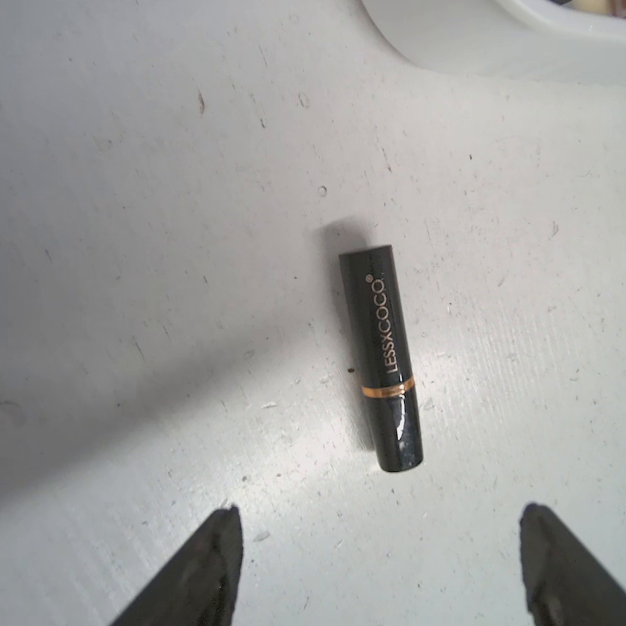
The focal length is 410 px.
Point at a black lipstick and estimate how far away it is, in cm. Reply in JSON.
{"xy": [381, 357], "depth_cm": 15.0}
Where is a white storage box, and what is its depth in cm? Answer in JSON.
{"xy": [469, 31], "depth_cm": 12.8}
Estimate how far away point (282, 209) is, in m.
0.150
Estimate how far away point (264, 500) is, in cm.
15.2
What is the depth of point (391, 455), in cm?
15.6
